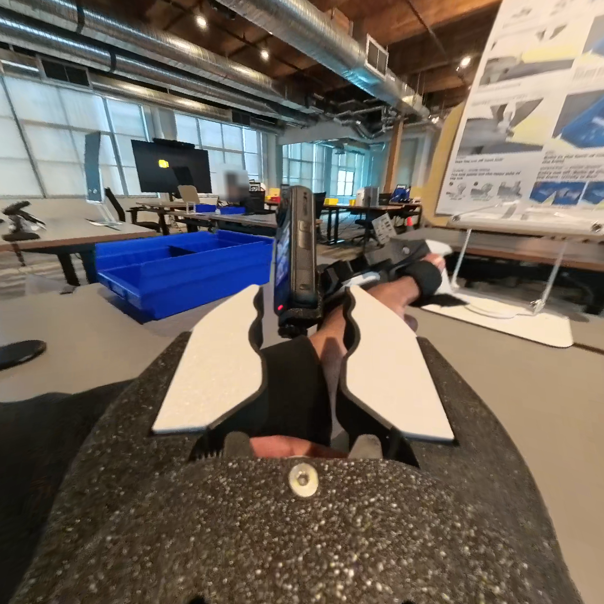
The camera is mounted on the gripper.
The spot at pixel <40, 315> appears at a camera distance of 43 cm.
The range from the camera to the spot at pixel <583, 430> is 24 cm.
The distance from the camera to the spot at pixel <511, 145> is 45 cm.
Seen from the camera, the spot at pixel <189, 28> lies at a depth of 395 cm.
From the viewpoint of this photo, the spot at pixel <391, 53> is 438 cm away.
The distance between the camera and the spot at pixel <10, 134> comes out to 455 cm.
